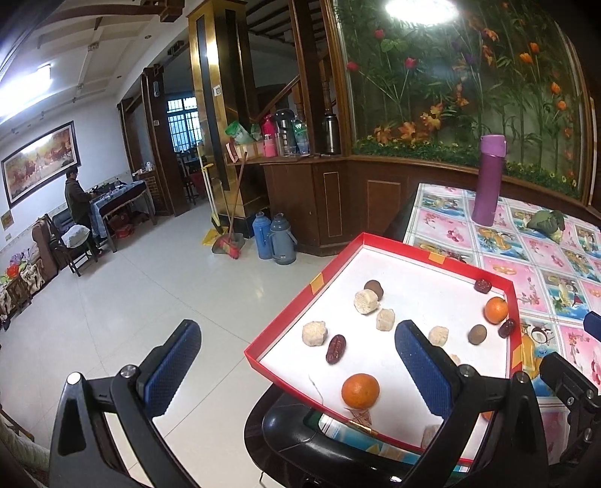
How far does the surface at (364, 320) lie from the point of view of this shot in mm?
=> Approximately 243 mm
Is the surface at (165, 365) located more distant from the camera compared to the surface at (108, 317)? Yes or no?
=> No
Would you say the surface at (437, 193) is behind the surface at (340, 156), depth-wise, from the camera's view? Yes or no?
=> No
depth from camera for the surface at (128, 352)
Report lengths in mm.
=> Approximately 1092 mm
What's the camera's distance to the surface at (354, 274) in mm?
=> Approximately 314 mm
